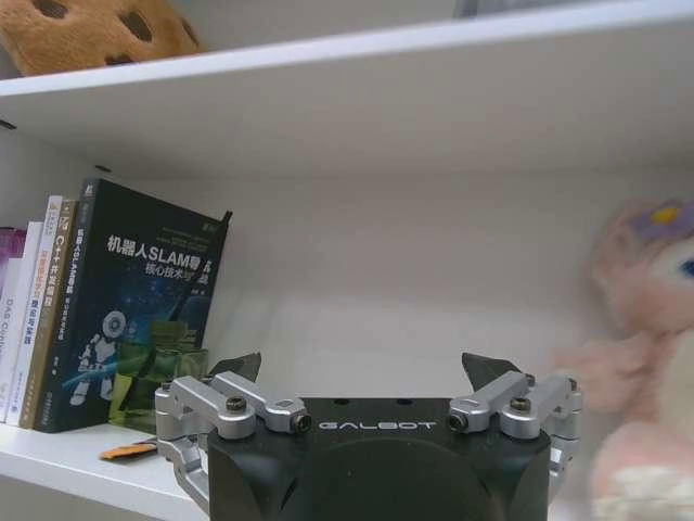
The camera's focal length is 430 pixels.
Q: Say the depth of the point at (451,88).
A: 34.0 centimetres.
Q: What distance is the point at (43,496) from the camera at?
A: 57.1 centimetres.
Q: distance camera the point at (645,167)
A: 44.7 centimetres.
